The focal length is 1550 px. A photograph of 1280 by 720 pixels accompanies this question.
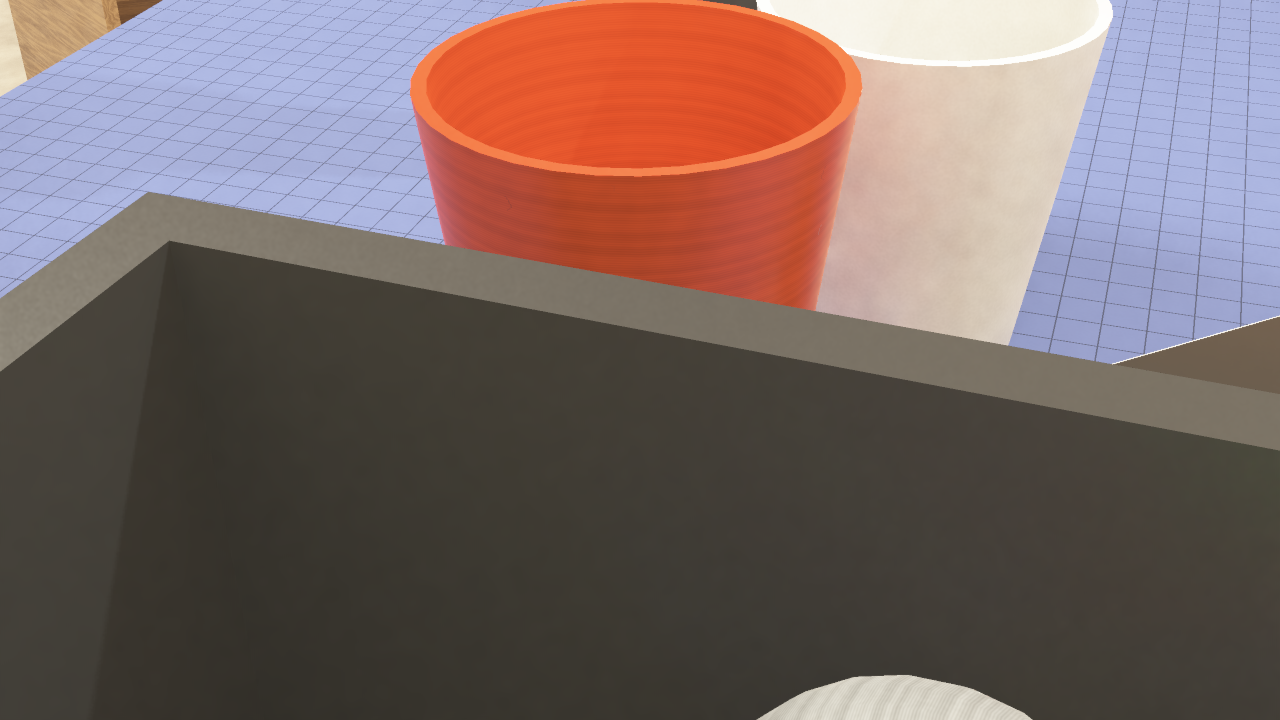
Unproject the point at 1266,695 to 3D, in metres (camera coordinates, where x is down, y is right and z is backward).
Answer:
(0.039, 0.073, -0.180)

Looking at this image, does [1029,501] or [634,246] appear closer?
[1029,501]

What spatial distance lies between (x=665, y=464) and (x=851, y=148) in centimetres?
17.3

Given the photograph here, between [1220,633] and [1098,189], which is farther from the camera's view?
[1098,189]

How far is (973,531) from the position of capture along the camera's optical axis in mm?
183

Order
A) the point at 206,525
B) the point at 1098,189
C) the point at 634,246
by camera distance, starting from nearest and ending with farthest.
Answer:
the point at 206,525
the point at 634,246
the point at 1098,189

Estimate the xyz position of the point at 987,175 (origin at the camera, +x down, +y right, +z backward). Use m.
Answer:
(-0.041, 0.078, -0.349)

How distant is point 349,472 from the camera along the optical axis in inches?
8.45

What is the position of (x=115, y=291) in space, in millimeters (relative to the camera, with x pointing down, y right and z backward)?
(-9, -66, -195)

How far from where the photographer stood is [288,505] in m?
0.223

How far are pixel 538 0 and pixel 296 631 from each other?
0.425m

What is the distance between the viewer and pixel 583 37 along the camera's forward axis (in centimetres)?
32.9

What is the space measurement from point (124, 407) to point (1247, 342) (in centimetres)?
28.8

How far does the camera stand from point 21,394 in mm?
182

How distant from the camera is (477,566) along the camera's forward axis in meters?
0.215

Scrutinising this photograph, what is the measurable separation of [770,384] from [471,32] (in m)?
0.157

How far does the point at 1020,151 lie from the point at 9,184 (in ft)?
1.033

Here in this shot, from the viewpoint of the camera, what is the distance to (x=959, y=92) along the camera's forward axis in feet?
1.093

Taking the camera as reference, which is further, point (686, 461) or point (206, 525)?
point (206, 525)

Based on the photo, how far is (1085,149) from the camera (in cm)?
50.1

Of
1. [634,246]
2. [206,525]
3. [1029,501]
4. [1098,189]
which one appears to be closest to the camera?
[1029,501]

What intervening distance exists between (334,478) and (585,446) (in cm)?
4.1

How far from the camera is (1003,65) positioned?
330mm
